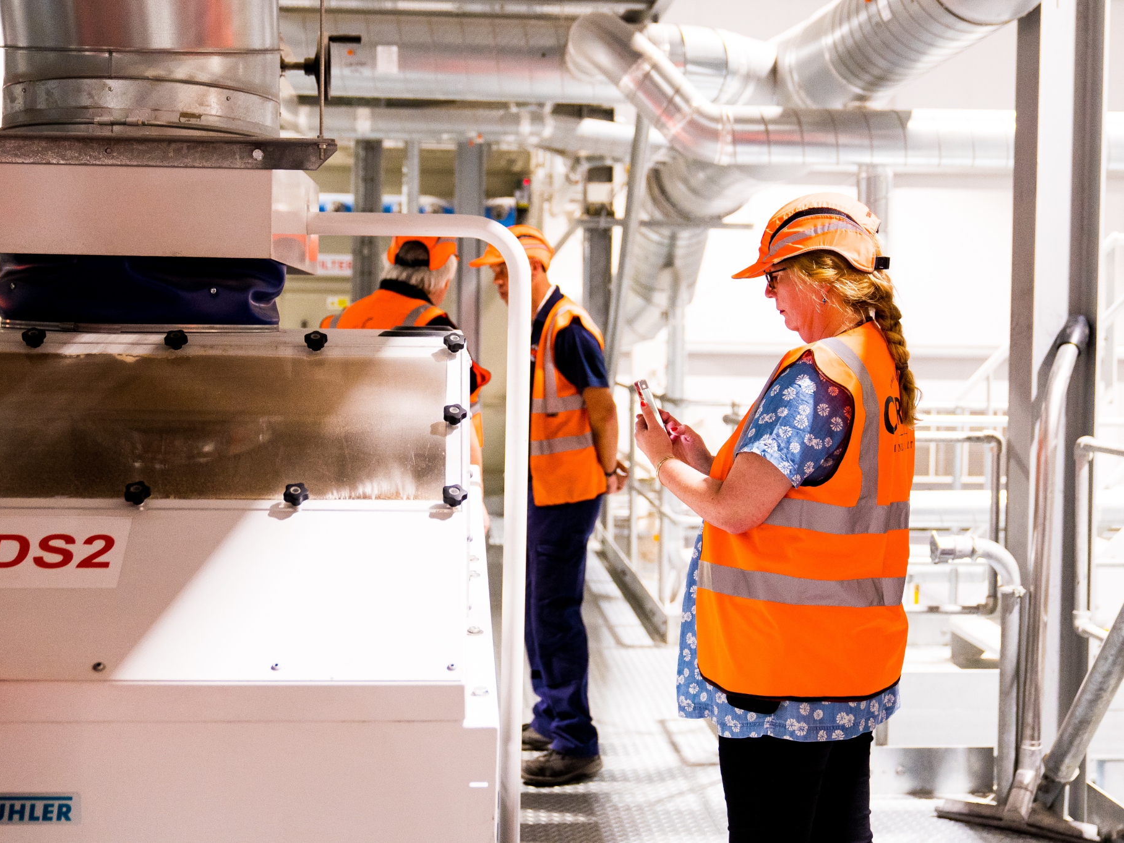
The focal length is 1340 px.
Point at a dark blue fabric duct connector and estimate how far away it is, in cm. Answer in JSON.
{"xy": [138, 289], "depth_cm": 283.5}
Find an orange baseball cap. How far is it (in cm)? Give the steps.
Pixel: (821, 233)
Edge pixels: (760, 239), (878, 227)
Size in the image = sqrt((878 - 760)^2 + (239 - 227)^2) = 119 px
Physical size: about 25.3 cm
Distance = focal length * physical size / size in the image = 1340 * 25.3 / 119 = 284.9 cm
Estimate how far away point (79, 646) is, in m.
2.41
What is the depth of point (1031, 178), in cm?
383.7
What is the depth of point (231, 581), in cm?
251.9
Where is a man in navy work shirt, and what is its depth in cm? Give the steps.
Pixel: (562, 513)
Edge pixels: (535, 229), (562, 782)
Size in the image = sqrt((562 - 535)^2 + (782 - 229)^2) = 554 px
Physical size: about 175.1 cm
Distance = focal length * physical size / size in the image = 1340 * 175.1 / 554 = 423.5 cm
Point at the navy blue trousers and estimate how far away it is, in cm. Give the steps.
Pixel: (560, 621)
Edge pixels: (555, 507), (565, 752)
Size in the image = sqrt((565 - 555)^2 + (752 - 507)^2) = 245 px
Physical size: about 77.7 cm
Distance = focal length * physical size / size in the image = 1340 * 77.7 / 245 = 425.0 cm
